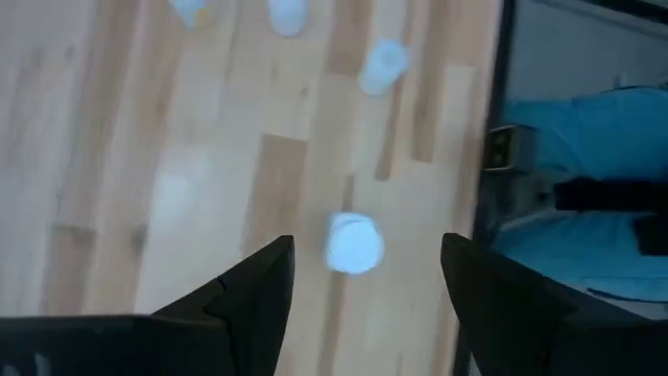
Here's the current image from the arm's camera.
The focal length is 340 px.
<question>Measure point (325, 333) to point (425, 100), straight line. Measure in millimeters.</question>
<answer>264</answer>
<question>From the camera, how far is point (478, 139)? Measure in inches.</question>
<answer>14.6</answer>
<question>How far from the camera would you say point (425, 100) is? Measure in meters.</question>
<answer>0.361</answer>
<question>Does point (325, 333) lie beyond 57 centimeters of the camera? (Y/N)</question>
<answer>N</answer>
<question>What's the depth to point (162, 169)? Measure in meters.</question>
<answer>0.319</answer>
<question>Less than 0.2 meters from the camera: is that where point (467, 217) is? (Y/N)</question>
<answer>N</answer>
